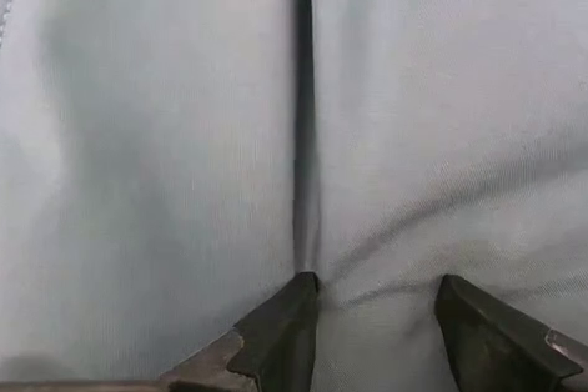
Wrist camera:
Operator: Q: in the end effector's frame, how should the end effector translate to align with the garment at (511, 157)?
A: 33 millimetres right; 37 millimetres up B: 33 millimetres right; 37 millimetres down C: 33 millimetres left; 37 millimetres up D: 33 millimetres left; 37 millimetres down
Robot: A: 33 millimetres right; 37 millimetres up
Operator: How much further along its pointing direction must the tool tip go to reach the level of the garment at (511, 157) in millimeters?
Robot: 5 millimetres
